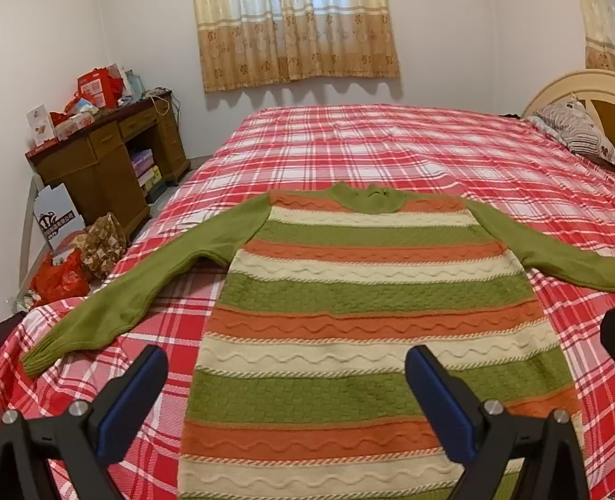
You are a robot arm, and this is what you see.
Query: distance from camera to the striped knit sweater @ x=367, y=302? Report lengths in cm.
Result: about 29.0 cm
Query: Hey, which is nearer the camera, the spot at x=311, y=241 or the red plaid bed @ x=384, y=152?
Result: the spot at x=311, y=241
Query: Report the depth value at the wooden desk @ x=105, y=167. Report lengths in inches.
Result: about 47.7 in
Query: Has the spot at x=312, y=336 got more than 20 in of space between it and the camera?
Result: no
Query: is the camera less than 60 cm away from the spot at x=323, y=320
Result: yes
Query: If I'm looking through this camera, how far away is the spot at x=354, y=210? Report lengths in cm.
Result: about 44.8 cm
